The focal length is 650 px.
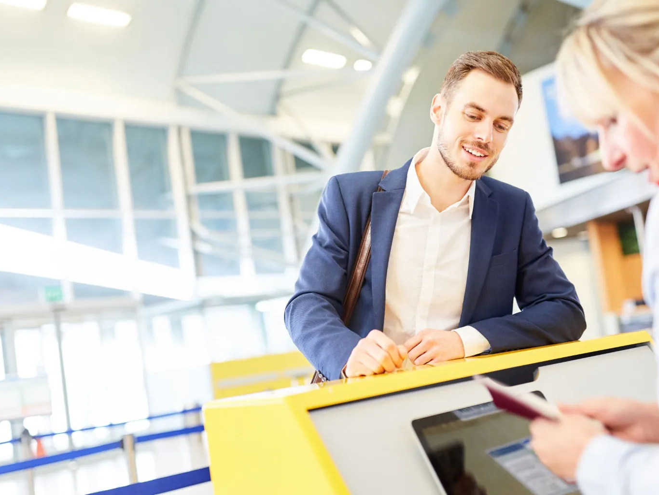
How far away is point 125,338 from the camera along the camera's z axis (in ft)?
37.4

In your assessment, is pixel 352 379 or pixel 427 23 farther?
pixel 427 23

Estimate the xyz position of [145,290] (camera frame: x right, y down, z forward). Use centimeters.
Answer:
(-335, 78, 1177)

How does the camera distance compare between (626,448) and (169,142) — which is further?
(169,142)

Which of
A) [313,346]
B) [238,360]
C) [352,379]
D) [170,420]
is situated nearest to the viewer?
[352,379]

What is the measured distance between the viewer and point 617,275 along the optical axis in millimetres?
12155

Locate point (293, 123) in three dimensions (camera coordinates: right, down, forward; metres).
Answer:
(-0.78, -2.68, 14.08)

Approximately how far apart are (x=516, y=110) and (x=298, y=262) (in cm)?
1196

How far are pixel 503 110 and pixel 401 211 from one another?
425 mm

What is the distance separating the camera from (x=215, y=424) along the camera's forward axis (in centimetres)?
129

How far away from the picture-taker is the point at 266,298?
43.7 ft

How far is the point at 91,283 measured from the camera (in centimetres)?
1113

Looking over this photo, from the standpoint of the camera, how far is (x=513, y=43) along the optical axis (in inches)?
516

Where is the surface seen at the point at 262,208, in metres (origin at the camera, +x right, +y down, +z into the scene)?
(-1.43, -0.84, 13.75)

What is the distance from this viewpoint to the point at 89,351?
432 inches

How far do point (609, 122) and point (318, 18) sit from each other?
490 inches

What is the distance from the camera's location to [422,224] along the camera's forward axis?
1955 millimetres

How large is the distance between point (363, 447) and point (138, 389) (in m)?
11.2

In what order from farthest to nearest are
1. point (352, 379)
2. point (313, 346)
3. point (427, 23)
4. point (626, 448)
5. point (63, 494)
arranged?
1. point (427, 23)
2. point (63, 494)
3. point (313, 346)
4. point (352, 379)
5. point (626, 448)

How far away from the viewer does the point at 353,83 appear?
562 inches

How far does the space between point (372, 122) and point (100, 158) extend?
16.9 ft

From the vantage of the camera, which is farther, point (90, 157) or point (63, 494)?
point (90, 157)

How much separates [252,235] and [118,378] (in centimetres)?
392
